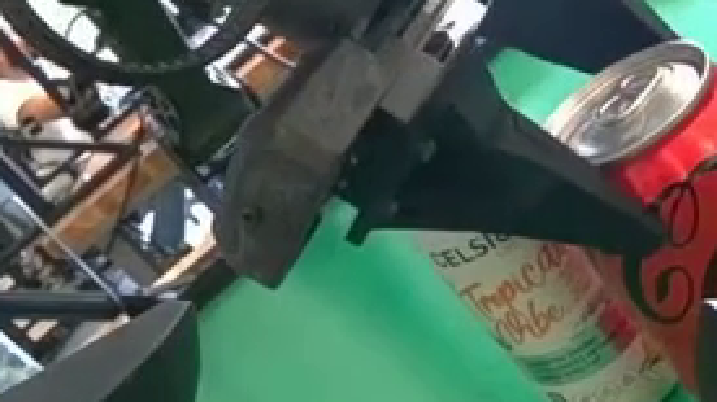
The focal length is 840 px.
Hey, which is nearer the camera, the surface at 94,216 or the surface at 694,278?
Of the surface at 94,216 and the surface at 694,278, the one in front from the camera's view is the surface at 694,278.
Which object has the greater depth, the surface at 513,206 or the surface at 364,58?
Of the surface at 513,206 and the surface at 364,58, the camera is farther from the surface at 513,206.
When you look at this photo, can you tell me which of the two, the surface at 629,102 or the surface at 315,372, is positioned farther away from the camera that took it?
Measured from the camera, the farther of the surface at 629,102 and the surface at 315,372 is the surface at 315,372.
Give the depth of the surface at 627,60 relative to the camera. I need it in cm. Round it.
Relative to the camera, the surface at 627,60 sits at a depth of 26 cm.
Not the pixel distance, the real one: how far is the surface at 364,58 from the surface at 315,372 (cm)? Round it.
The segment joining the surface at 364,58 and the surface at 315,372 has a length of 38 cm.
